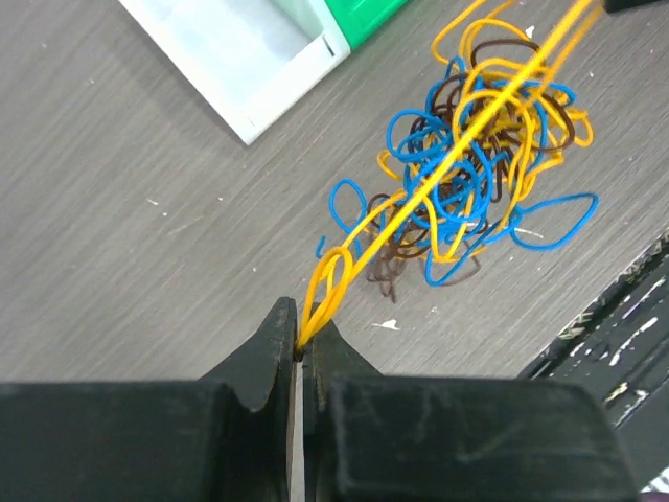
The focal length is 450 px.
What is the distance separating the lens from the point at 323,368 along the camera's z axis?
8.7 cm

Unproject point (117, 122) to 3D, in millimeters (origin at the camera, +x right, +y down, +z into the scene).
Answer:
(-214, -126, 430)

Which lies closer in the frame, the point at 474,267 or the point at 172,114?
the point at 474,267

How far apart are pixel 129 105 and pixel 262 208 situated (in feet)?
0.57

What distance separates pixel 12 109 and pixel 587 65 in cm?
55.0

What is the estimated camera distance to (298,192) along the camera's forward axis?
405 millimetres

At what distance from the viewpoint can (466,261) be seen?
1.265 ft

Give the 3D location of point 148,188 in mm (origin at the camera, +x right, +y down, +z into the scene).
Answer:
(-177, -59, 419)

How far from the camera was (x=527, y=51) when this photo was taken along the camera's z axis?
0.40m

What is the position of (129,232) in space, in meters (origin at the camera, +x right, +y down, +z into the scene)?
(-0.196, -0.017, 0.416)

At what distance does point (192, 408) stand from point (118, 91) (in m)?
0.48

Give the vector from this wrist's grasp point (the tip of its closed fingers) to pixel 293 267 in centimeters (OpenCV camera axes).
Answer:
(-2.4, -0.4, 25.0)

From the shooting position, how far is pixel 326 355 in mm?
95

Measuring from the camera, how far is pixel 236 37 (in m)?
0.43

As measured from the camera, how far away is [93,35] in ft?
1.45

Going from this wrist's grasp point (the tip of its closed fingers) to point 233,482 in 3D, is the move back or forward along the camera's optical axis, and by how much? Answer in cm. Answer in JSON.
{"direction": "back", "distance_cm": 10.4}

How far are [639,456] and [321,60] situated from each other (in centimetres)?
39.8

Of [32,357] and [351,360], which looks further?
[32,357]

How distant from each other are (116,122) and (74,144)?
0.160 feet

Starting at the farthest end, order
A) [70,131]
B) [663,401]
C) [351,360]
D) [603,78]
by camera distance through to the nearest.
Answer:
[70,131] → [603,78] → [663,401] → [351,360]

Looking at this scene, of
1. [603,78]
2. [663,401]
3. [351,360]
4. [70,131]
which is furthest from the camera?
[70,131]

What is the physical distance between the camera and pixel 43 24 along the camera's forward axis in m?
0.45

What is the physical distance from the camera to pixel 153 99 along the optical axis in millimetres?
429

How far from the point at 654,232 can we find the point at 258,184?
1.081ft

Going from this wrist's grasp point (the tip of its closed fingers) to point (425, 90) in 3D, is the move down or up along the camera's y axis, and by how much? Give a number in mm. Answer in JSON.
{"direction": "up", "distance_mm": 160}

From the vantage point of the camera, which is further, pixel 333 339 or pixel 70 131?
pixel 70 131

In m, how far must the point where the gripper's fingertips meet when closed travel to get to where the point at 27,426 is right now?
0.12
